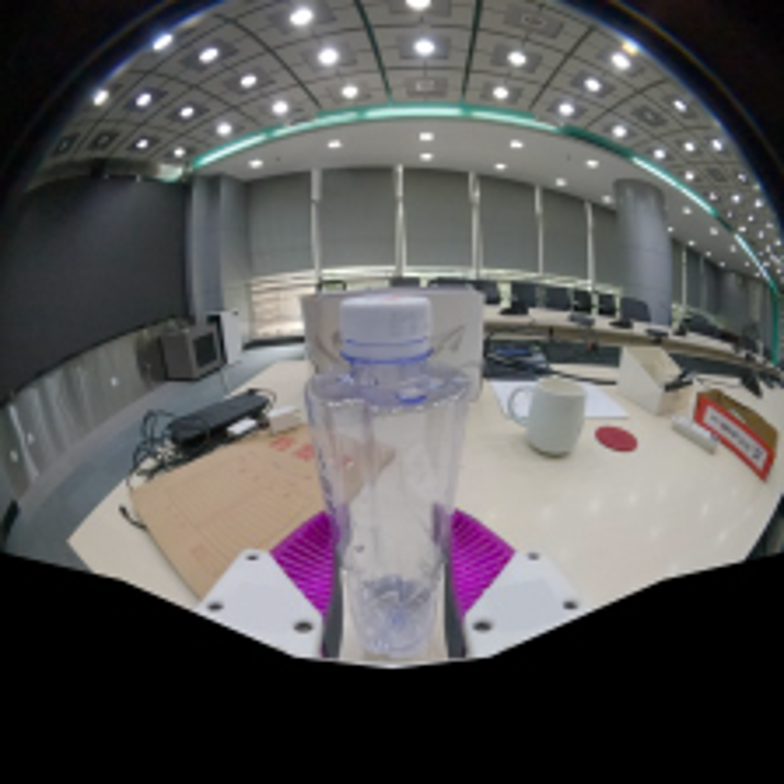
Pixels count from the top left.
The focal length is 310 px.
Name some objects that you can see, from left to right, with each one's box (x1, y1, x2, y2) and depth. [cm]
1. black office chair: [472, 280, 500, 304], 495.6 cm
2. white paper sheet: [490, 382, 626, 420], 54.9 cm
3. white mug: [508, 378, 584, 455], 38.6 cm
4. black office chair: [511, 280, 539, 308], 494.2 cm
5. black office chair: [546, 287, 570, 312], 494.5 cm
6. black office chair: [574, 290, 592, 315], 503.5 cm
7. red round coaster: [595, 427, 637, 452], 42.8 cm
8. black office chair: [598, 294, 616, 318], 505.0 cm
9. beige box: [616, 346, 690, 416], 51.8 cm
10. black office chair: [620, 298, 651, 322], 286.2 cm

